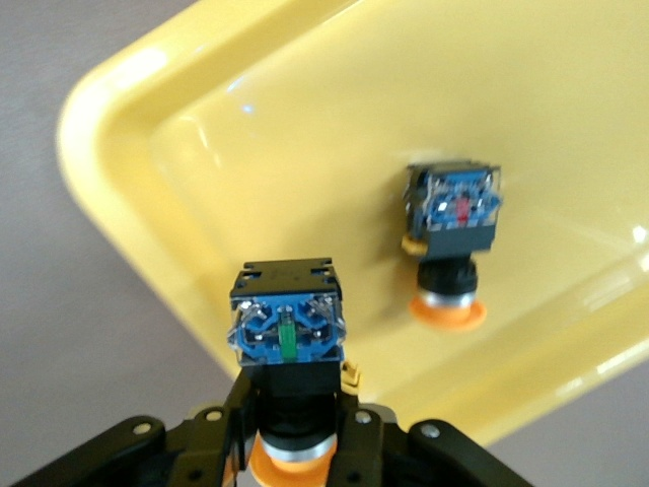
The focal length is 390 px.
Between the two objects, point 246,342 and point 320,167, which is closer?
point 246,342

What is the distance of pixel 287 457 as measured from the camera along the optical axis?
132mm

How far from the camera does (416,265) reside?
0.709 feet

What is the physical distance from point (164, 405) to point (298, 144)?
0.166 meters

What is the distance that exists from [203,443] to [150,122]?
121 mm

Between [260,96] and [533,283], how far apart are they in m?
0.188

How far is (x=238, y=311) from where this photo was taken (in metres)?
0.122

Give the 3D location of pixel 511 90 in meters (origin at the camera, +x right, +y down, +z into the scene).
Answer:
(0.090, -0.075, 0.190)

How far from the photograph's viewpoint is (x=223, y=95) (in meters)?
0.169

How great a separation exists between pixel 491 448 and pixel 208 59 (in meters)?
0.304

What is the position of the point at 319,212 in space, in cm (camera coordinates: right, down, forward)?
(-0.4, -1.6, 19.6)

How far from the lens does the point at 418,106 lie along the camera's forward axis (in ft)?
0.608

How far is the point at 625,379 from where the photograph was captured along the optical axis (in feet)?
0.914

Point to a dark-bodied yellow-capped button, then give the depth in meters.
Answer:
(289,330), 0.122 meters

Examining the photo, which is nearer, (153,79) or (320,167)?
(153,79)

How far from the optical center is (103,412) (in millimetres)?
219

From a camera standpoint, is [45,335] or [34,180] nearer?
[34,180]

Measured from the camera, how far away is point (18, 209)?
17.4 centimetres
